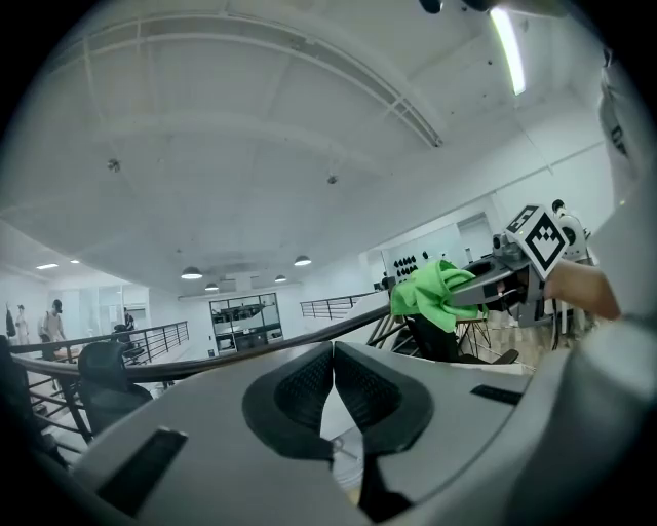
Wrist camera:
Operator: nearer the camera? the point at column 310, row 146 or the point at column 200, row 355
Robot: point at column 310, row 146
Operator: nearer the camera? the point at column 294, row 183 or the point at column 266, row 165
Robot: point at column 266, row 165
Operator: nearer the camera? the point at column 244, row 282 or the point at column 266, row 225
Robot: point at column 266, row 225
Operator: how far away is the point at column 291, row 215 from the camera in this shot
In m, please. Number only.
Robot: 4.04
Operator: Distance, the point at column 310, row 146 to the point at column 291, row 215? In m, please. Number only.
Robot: 2.06
